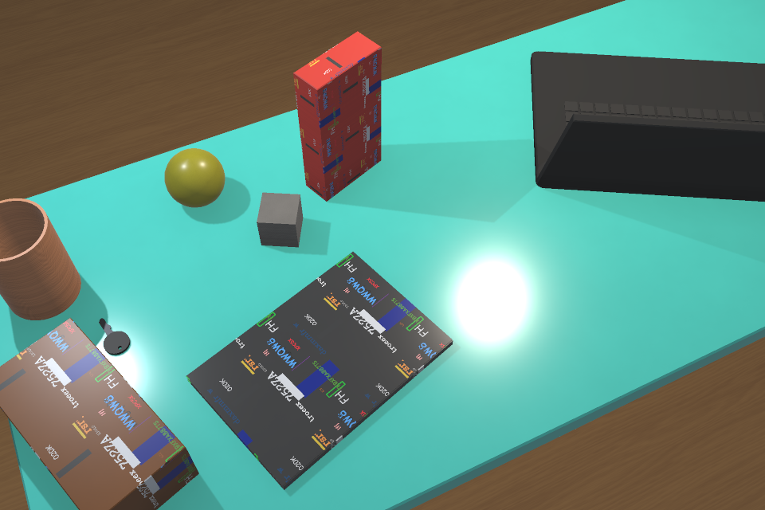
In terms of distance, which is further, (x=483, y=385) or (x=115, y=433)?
(x=483, y=385)

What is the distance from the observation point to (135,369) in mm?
801

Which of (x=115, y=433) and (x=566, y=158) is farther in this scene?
(x=566, y=158)

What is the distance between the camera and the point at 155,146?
2087 millimetres

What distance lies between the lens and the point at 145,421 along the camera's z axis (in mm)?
700

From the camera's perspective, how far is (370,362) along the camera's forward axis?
79.7cm

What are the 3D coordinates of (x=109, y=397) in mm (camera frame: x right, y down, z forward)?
(-243, 127, 714)

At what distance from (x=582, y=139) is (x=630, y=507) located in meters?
1.02

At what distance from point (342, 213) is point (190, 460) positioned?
0.33 m

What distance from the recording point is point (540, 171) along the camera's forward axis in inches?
36.98

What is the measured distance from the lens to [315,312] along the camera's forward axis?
2.721 ft

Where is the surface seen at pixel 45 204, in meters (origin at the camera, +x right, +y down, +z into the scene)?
(-0.388, -0.058, 0.923)

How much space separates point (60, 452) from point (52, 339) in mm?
114

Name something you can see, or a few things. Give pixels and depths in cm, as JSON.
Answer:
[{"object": "key", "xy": [114, 339], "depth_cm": 81.7}, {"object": "block", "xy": [280, 219], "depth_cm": 85.9}]

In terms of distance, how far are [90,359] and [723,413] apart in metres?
1.36

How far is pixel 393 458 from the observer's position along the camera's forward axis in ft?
2.46

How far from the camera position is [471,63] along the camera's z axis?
1.06 m

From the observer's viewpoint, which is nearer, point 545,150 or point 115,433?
point 115,433
